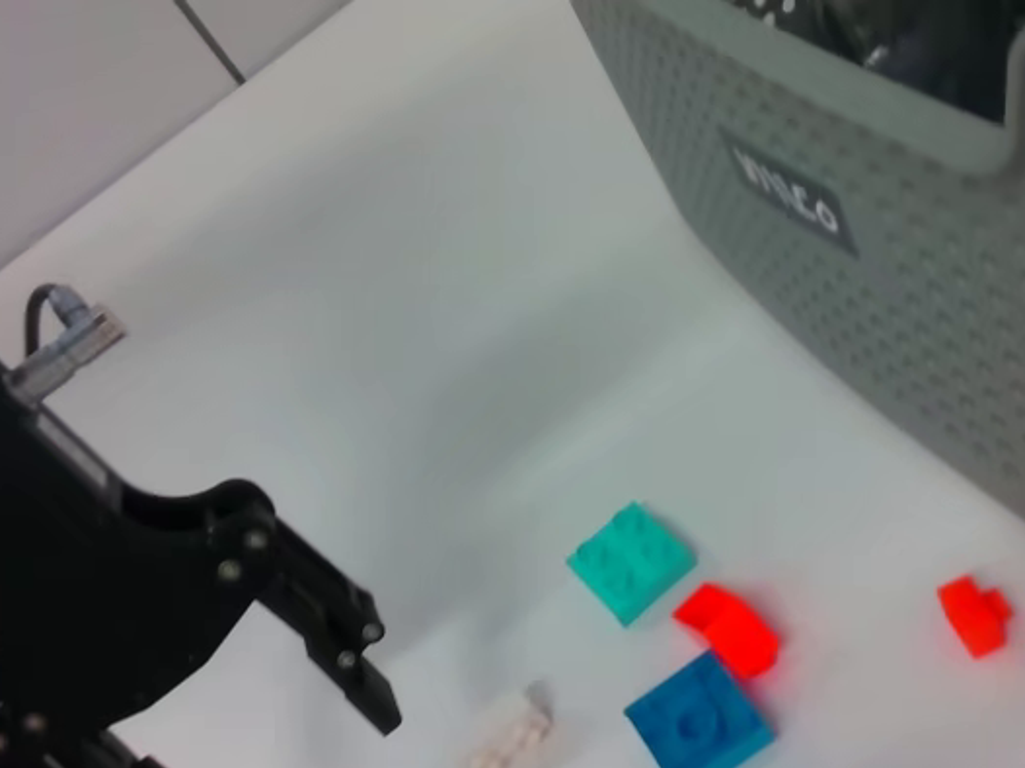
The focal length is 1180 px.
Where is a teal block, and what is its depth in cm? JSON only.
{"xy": [630, 562], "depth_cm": 38.2}
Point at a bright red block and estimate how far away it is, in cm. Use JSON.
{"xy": [727, 628], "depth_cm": 34.4}
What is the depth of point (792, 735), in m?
0.333
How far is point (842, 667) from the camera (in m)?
0.337
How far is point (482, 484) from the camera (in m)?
0.446
